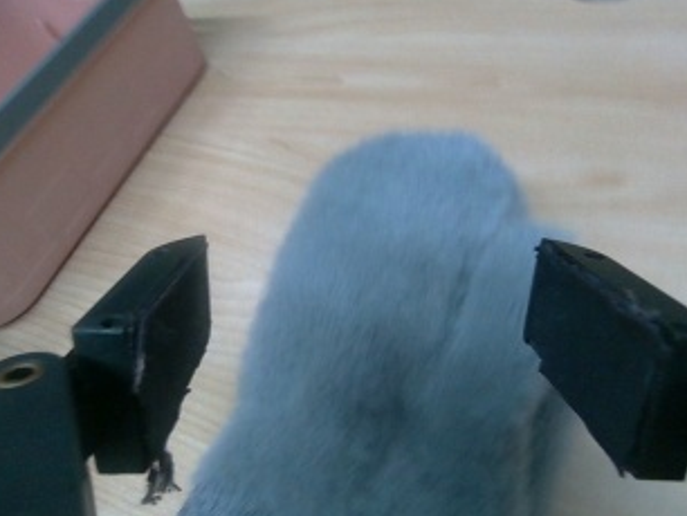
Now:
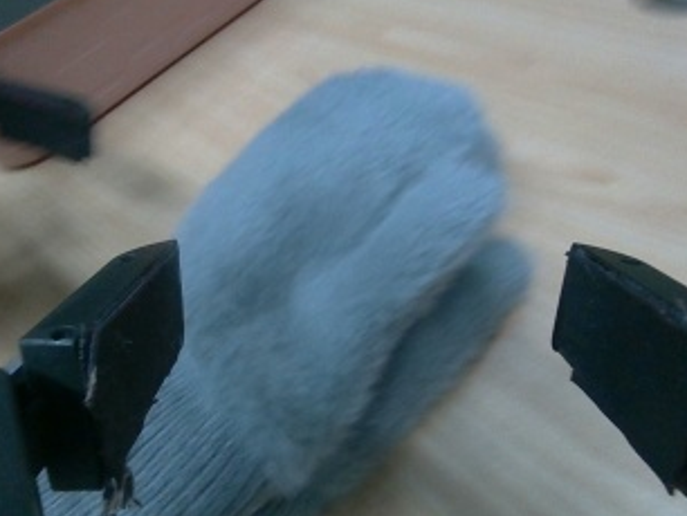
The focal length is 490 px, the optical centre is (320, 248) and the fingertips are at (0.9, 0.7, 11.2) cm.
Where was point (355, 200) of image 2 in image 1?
[430, 290]
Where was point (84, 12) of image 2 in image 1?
[41, 143]
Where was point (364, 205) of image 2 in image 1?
[440, 292]
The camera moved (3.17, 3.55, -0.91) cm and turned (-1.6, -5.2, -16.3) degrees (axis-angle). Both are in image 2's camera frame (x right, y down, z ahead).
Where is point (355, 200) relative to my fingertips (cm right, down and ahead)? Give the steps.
In image 1: (430, 290)
Lens distortion: small
Corrected for the turn = (430, 290) rotated by (1.6, 5.2, 16.3) degrees = (462, 313)
Parallax in y = 313 - 200 = 113 px
Pixels from centre = 313 - 248 = 65 px
Depth = (focal length · move down - pixels from centre · move ahead) / parallax = (490 · 3.55 - 65 · (-0.91)) / 113 = (1739.5 - (-59.15)) / 113 = 1798.65 / 113 = 15.9 cm
Right of the camera = (x - centre x) · depth / focal length = (355 - 320) · 15.9 / 490 = 1.1 cm
Down from the camera = (y - centre y) · depth / focal length = (200 - 248) · 15.9 / 490 = -1.6 cm
From the fingertips = (right, down, depth) - fingertips = (1.1, -1.6, 15.9) - (0.9, 0.7, 11.2) = (0.2, -2.3, 4.7) cm
Would closing now pinch that exact spot? no
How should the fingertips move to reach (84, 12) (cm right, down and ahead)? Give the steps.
In image 1: (41, 143)
Lens distortion: small
Corrected for the turn = (41, 143) rotated by (1.6, 5.2, 16.3) degrees = (135, 68)
Parallax in y = 68 - 12 = 56 px
Pixels from centre = 68 - 248 = -180 px
Depth = (focal length · move down - pixels from centre · move ahead) / parallax = (490 · 3.55 - (-180) · (-0.91)) / 56 = (1739.5 - 163.8) / 56 = 1575.7 / 56 = 28.1 cm
Right of the camera ≈ -13.7 cm
Down from the camera ≈ -13.8 cm
From the fingertips = (right, down, depth) - fingertips = (-13.7, -13.8, 28.1) - (0.9, 0.7, 11.2) = (-14.6, -14.5, 16.9) cm
Would closing now pinch that exact spot? no
